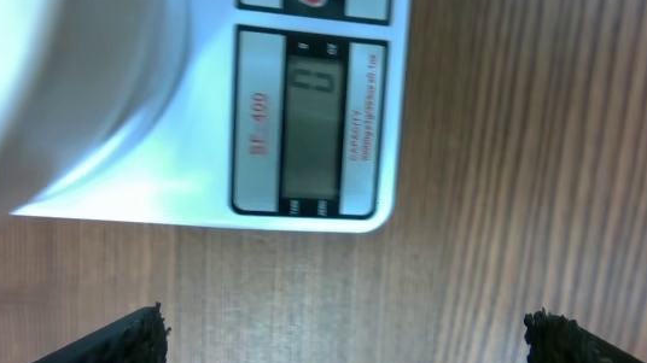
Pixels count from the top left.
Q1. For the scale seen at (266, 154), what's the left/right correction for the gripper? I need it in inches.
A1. Seen from the wrist camera, the scale is offset from the fingertips by 1.3 inches to the left.

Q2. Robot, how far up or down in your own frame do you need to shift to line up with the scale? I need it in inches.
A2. The gripper's vertical error to the scale, expressed in its own frame, is 0.8 inches up.

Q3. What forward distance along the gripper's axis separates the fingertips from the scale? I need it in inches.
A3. Along the gripper's pointing direction, the scale lies ahead of the fingertips by 2.5 inches.

